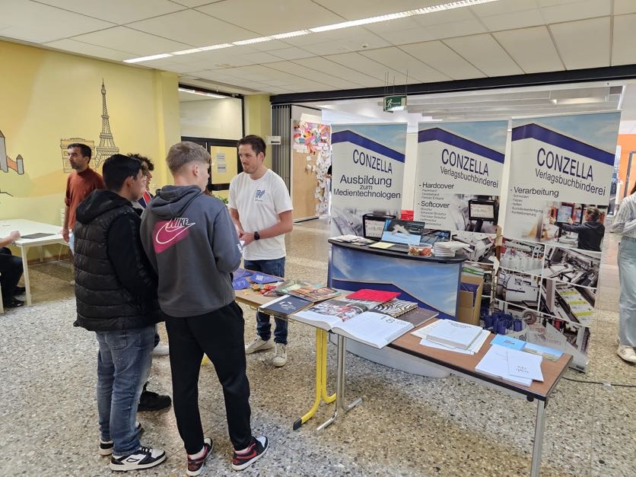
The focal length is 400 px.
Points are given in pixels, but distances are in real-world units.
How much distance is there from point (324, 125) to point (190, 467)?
9.59m

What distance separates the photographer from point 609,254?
758cm

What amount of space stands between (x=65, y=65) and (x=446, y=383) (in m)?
6.37

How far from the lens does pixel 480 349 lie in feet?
5.64

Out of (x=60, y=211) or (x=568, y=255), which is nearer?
(x=568, y=255)

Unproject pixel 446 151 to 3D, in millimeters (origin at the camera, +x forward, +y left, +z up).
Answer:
(3307, -1059, 716)

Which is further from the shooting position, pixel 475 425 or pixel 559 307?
pixel 559 307

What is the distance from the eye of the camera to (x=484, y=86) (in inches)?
253

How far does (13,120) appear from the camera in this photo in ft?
17.2

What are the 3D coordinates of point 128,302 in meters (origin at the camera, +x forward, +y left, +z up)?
(1.78, 0.84, -0.28)

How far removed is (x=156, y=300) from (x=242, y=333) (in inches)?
17.3

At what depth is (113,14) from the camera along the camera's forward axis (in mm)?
3895

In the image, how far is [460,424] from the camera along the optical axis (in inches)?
90.6

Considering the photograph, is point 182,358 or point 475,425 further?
point 475,425

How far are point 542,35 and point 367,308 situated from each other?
3.89 m

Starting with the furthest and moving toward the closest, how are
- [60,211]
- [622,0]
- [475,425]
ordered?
[60,211] > [622,0] > [475,425]

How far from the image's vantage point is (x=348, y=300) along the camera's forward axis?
2.27m

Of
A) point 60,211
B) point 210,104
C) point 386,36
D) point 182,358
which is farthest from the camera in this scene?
point 210,104

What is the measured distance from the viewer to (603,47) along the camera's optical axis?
181 inches

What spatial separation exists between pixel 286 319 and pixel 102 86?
585 centimetres

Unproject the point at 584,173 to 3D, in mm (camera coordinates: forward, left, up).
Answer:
(2752, -1833, 445)

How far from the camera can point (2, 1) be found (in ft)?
11.8

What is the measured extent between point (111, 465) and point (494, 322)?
2721mm
